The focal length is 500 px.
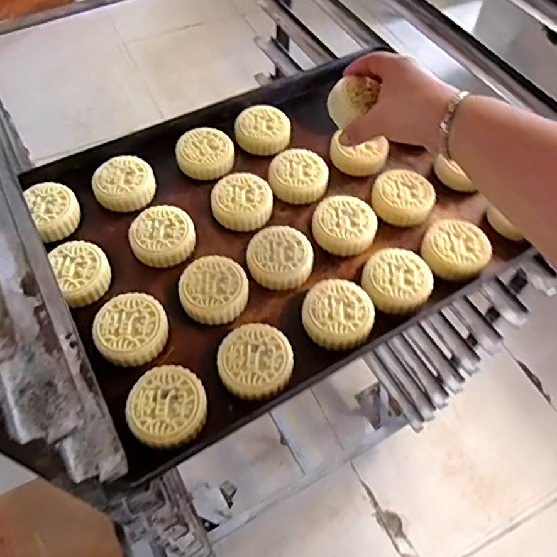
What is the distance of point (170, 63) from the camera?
2087 millimetres

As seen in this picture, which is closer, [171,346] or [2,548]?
[171,346]

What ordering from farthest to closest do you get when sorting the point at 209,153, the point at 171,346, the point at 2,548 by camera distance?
1. the point at 2,548
2. the point at 209,153
3. the point at 171,346

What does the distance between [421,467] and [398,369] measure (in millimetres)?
344

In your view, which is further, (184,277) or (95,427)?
(184,277)

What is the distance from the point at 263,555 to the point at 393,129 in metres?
1.09

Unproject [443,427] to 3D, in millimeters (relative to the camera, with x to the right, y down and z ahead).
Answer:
(460, 415, 1390)

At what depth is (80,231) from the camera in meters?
0.57

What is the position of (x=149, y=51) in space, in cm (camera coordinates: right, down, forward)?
(-54.4, -96.0, 210.9)

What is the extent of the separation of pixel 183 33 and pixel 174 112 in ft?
1.25

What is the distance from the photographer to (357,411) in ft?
4.63

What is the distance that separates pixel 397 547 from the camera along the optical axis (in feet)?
4.01

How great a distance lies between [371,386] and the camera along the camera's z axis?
1306 mm

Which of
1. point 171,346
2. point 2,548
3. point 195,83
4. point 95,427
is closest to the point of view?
point 95,427

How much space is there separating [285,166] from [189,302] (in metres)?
0.22

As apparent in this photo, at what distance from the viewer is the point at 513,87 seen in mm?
598

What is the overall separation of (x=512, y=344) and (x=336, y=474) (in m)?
0.68

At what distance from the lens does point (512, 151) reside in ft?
1.29

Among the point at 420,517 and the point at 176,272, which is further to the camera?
the point at 420,517

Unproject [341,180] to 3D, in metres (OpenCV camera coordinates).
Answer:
(0.080, -0.124, 0.633)

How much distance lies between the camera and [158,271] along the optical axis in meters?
0.55

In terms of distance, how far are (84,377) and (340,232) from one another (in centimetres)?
30.7

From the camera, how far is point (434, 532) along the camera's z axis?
1251 millimetres
